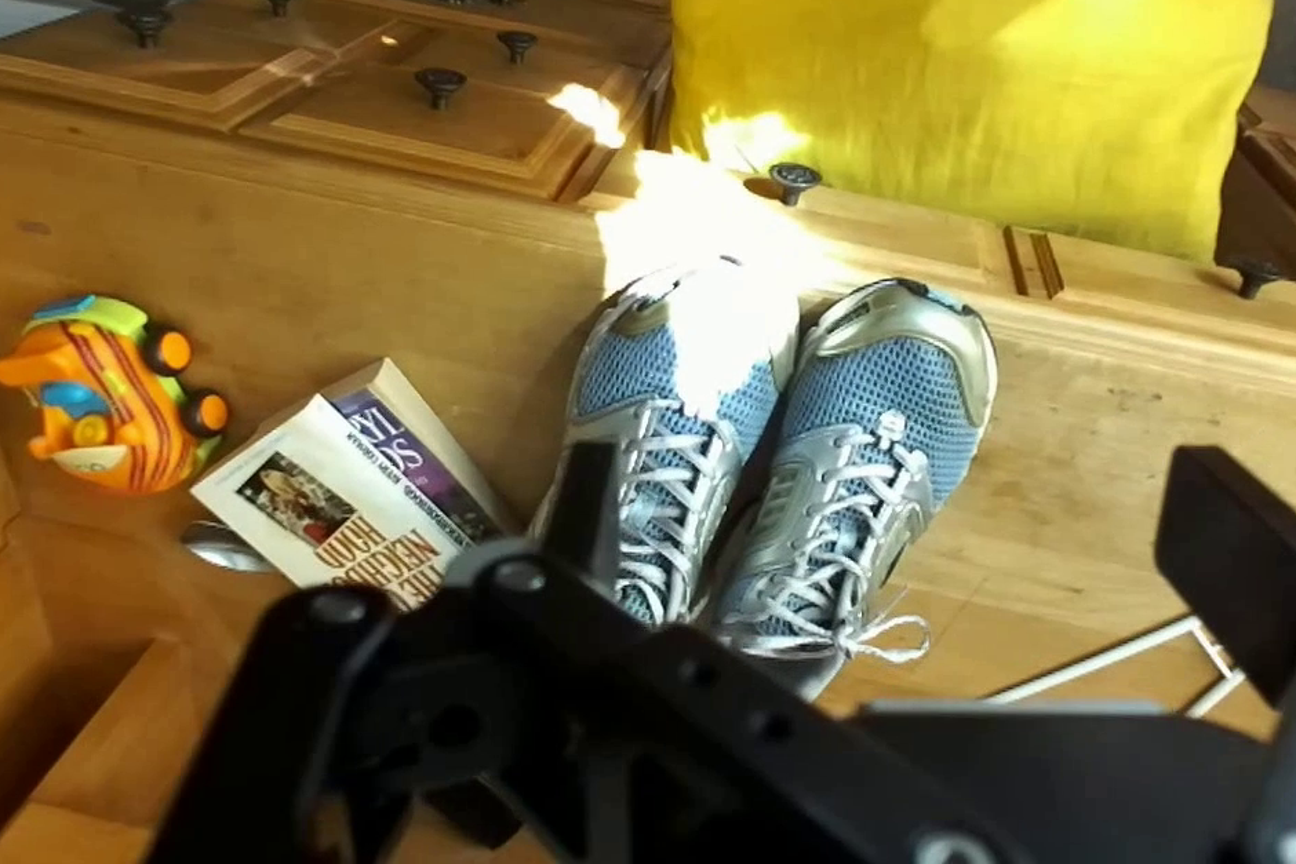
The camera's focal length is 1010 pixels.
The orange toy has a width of 10.3 cm.
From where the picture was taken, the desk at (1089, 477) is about 55.0 cm away.
